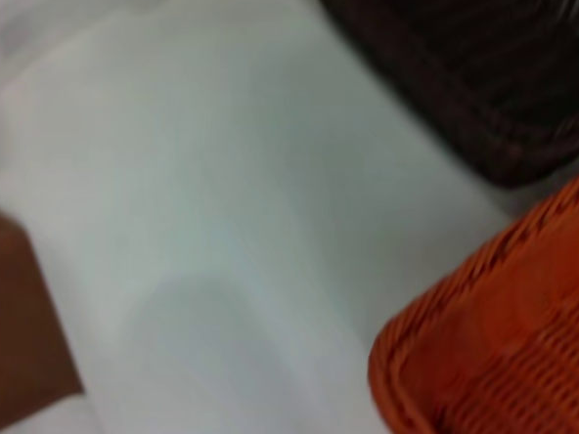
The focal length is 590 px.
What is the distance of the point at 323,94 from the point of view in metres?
0.45

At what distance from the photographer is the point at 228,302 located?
0.37 meters

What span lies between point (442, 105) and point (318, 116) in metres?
0.10

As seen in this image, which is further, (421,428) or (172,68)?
(172,68)

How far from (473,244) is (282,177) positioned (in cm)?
13.5

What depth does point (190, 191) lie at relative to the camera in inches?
16.16

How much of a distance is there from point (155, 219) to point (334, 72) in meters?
0.18

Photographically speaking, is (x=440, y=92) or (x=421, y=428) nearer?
(x=421, y=428)

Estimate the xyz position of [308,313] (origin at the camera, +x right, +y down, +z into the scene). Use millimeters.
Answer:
(12, 59, 363)

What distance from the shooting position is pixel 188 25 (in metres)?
0.49

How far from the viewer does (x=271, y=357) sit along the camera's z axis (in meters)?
0.35

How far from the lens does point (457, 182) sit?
1.324 ft

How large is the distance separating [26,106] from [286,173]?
208 mm

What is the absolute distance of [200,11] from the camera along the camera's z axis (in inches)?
19.50

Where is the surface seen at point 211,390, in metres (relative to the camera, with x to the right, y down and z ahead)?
(-0.045, 0.100, 0.344)

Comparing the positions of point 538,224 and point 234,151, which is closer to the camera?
point 538,224

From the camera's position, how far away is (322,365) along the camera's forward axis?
13.69 inches

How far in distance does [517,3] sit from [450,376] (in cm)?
31.5

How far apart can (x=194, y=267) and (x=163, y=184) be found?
0.07m

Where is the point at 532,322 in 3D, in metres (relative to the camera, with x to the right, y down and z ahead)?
(0.140, 0.061, 0.345)

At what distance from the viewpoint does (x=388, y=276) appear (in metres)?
0.37
